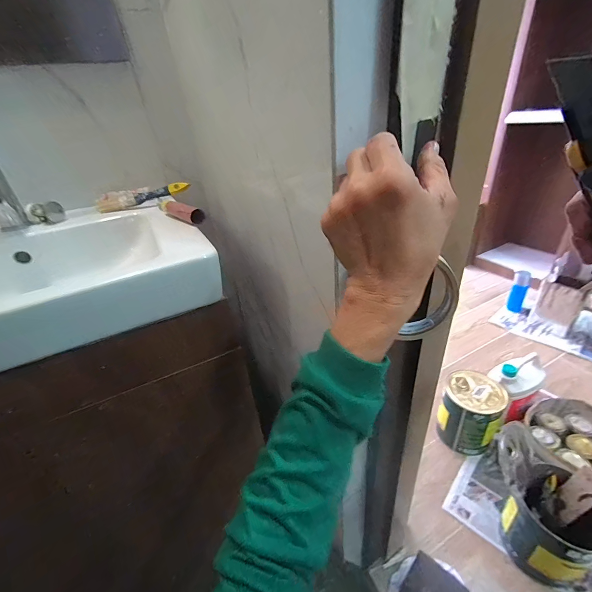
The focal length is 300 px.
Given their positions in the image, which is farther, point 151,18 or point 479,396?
point 479,396

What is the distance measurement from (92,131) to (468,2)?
0.678m

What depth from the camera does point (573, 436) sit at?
884mm

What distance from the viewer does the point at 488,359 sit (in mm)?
1377

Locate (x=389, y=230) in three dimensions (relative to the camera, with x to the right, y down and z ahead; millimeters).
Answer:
(62, -44, 202)

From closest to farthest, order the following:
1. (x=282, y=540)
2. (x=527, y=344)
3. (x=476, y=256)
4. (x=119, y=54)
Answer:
1. (x=282, y=540)
2. (x=119, y=54)
3. (x=527, y=344)
4. (x=476, y=256)

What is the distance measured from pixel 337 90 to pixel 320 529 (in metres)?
0.343

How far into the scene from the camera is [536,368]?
962 millimetres

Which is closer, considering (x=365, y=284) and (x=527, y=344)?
(x=365, y=284)

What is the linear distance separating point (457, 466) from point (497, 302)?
89.1cm

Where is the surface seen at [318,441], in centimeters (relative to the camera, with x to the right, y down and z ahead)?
(1.7, 11.1, 23.2)

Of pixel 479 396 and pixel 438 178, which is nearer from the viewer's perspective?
pixel 438 178

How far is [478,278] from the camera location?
1.813 m

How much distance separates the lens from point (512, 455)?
669mm

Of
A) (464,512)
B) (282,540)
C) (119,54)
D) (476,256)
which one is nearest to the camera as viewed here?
(282,540)

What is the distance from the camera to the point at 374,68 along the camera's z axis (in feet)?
0.764

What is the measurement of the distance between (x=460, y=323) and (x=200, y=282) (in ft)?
4.650

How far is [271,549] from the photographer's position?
0.218 metres

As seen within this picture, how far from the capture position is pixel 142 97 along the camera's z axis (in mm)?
615

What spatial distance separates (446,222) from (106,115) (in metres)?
0.699

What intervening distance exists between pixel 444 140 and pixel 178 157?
0.599m

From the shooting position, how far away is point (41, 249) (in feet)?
1.778

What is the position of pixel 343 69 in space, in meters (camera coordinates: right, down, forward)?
(0.035, -0.168, 0.225)
